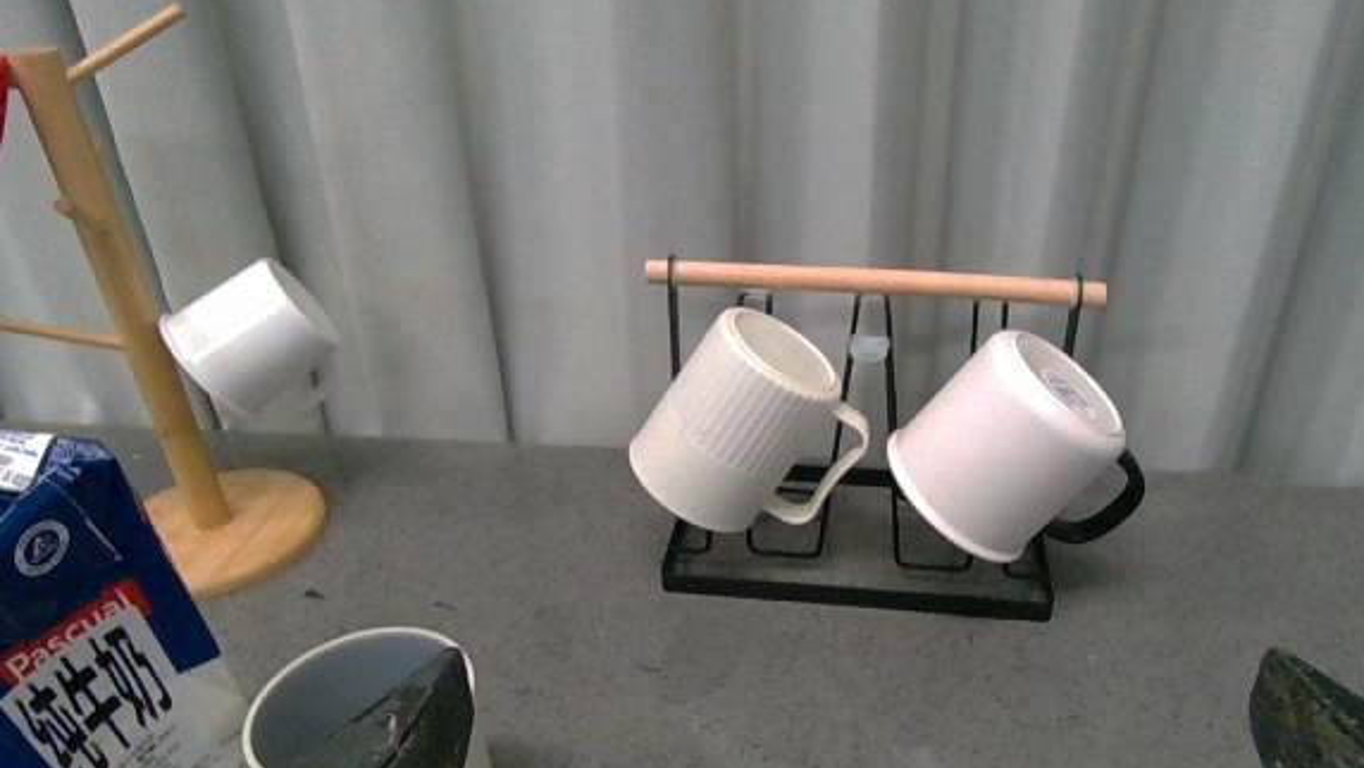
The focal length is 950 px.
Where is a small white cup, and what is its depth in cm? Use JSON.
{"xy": [251, 339], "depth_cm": 52.9}
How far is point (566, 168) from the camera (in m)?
0.607
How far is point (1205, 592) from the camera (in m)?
0.560
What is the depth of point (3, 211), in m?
0.636
